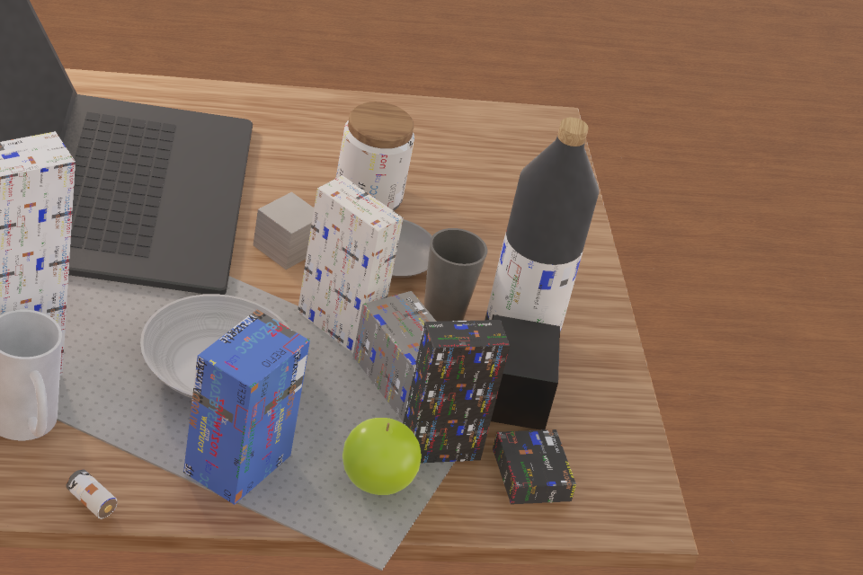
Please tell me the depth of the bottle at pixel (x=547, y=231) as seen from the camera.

212 centimetres.

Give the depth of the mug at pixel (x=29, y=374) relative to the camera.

197 centimetres.

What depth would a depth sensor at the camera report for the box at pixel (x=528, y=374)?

213 centimetres.

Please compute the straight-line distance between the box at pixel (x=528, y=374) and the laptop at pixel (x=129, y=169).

59 centimetres.

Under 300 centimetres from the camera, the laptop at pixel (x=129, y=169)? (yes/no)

Yes.

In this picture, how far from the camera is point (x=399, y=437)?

202 centimetres.

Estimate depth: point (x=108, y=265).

225 centimetres.

